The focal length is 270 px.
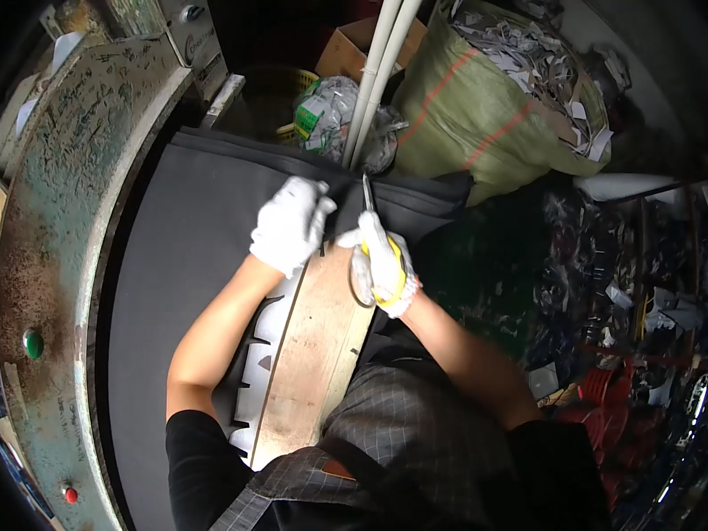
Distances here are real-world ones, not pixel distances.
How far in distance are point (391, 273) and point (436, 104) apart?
712mm

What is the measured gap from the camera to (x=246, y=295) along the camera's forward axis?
0.325 metres

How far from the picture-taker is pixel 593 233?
1.492 meters

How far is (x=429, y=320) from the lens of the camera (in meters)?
0.324

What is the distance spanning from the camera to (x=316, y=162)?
1.305 feet

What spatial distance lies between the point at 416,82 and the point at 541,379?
1953 mm

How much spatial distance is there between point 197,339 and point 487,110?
0.844 m

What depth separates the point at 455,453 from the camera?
0.639 ft

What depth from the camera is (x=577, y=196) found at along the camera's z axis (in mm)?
1537

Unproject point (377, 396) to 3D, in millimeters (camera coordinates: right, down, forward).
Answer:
(29, 172, 327)

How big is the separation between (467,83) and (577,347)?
7.192 feet

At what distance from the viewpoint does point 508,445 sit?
202 mm

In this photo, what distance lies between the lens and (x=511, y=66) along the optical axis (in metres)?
0.578

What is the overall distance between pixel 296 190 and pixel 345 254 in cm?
16.0

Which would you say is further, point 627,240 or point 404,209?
point 627,240

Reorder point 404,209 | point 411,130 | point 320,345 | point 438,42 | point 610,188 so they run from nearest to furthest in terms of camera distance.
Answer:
point 404,209 → point 320,345 → point 438,42 → point 411,130 → point 610,188

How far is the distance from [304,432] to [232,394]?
14.6 cm

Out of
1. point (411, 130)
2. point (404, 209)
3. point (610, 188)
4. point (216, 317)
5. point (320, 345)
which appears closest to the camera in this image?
point (216, 317)

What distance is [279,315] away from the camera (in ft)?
1.309

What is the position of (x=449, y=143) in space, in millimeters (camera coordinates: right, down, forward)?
(320, -420, 822)

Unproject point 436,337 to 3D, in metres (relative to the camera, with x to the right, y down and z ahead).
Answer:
(0.104, 0.092, 0.325)

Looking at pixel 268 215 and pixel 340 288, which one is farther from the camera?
pixel 340 288
